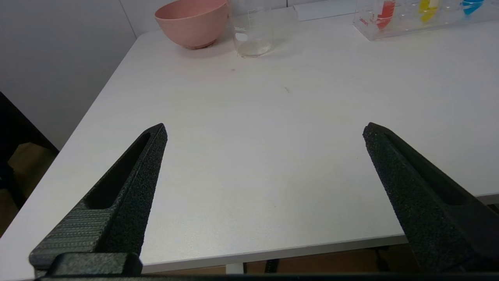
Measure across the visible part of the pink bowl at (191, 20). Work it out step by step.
Actual span ~ 12.6 cm
Opposite edges: (159, 24), (226, 24)
Span in the image = 226 - 159 = 67 px
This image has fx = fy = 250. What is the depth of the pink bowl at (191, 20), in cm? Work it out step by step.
Distance from the camera = focal length * actual span / span in the image = 250 * 12.6 / 67 = 47.0 cm
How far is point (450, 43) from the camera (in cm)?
38.1
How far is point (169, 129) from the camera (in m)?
0.342
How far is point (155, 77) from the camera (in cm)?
45.0
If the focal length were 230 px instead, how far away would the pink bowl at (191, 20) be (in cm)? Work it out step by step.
Distance from the camera = focal length * actual span / span in the image = 230 * 12.6 / 67 = 43.3 cm
